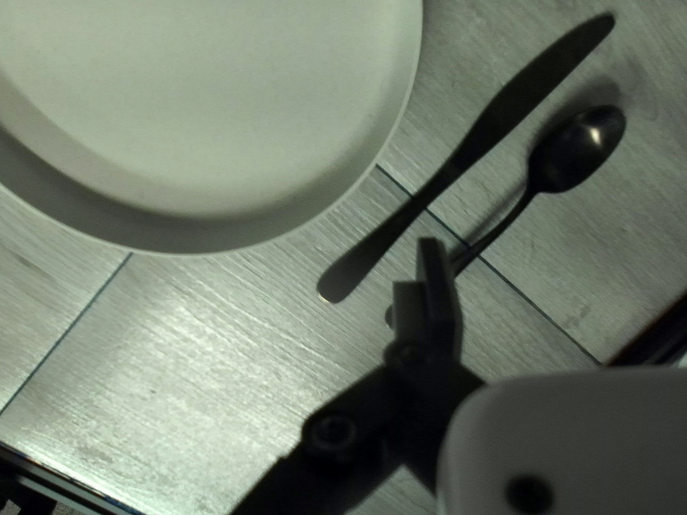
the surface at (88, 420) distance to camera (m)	0.369
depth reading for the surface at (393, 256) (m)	0.335
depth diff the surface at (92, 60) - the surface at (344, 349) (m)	-0.078
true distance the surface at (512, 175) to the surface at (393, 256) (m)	0.092
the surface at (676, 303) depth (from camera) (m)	0.360
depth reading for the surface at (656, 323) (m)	0.364
